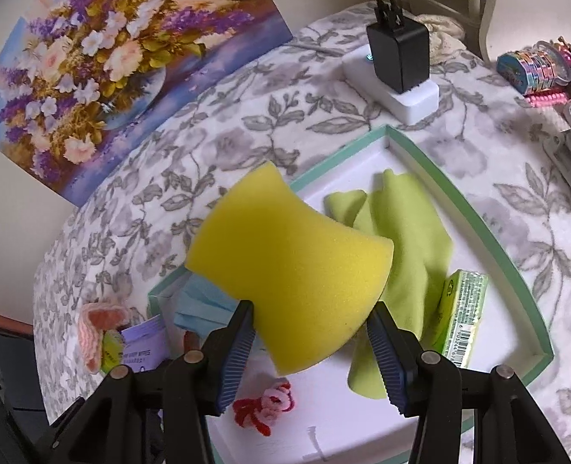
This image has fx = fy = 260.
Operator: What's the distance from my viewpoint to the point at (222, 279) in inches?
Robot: 5.0 inches
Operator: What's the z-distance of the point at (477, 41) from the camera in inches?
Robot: 7.9 inches
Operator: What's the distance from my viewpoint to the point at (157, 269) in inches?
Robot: 11.7 inches
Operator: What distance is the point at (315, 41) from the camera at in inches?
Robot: 12.7 inches
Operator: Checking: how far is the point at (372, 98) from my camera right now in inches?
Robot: 9.7 inches
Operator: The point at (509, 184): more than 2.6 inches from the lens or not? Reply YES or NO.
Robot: YES
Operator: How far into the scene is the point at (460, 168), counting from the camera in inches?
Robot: 7.4 inches
